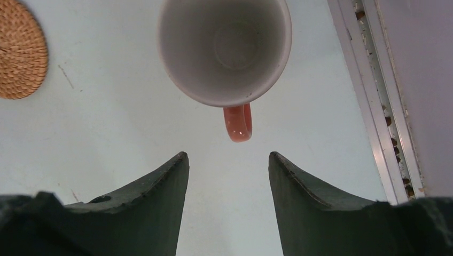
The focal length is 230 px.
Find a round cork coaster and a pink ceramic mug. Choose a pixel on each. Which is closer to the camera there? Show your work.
Round cork coaster: at (24, 57), depth ≈ 22.4 cm
Pink ceramic mug: at (225, 37), depth ≈ 19.8 cm
Depths: 19.8 < 22.4
Answer: pink ceramic mug
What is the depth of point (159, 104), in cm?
22.4
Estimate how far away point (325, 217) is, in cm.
6.0
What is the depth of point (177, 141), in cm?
23.2
